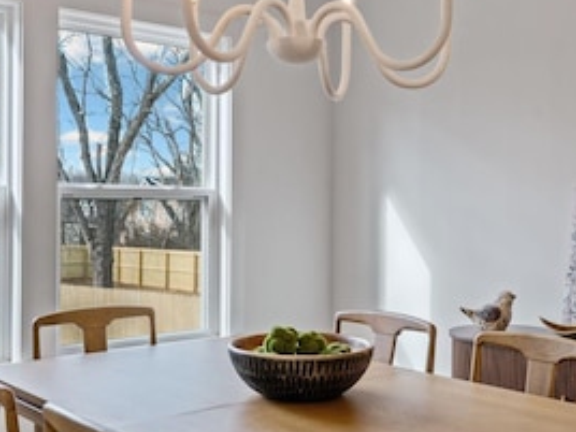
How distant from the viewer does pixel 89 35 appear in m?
3.96

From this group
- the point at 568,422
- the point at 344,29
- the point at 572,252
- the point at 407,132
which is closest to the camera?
the point at 568,422

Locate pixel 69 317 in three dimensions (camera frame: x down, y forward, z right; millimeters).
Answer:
(354, 3045, -764)

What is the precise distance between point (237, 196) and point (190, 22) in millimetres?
2370

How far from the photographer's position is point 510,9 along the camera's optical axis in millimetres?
3783

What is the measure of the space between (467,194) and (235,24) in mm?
1490

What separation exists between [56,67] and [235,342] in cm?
187

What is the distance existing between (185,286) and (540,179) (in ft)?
5.97

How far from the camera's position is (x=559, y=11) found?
3.58 m

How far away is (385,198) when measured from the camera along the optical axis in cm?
443

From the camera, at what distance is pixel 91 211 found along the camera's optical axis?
3.97 meters

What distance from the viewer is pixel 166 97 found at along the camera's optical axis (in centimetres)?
420

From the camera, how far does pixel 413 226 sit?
427 cm

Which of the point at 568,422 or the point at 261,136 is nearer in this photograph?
the point at 568,422

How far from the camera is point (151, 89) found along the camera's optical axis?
416 cm

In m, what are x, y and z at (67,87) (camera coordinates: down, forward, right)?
(-0.59, 3.89, -1.00)

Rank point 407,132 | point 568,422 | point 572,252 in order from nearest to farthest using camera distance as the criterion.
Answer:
1. point 568,422
2. point 572,252
3. point 407,132

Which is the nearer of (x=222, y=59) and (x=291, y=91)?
(x=222, y=59)

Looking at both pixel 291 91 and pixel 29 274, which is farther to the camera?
pixel 291 91

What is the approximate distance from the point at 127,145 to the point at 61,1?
0.73 m

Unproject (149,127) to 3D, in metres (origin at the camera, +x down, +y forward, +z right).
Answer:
(-0.43, 4.16, -0.67)

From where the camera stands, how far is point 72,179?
3.91 metres

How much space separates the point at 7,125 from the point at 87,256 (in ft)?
2.27
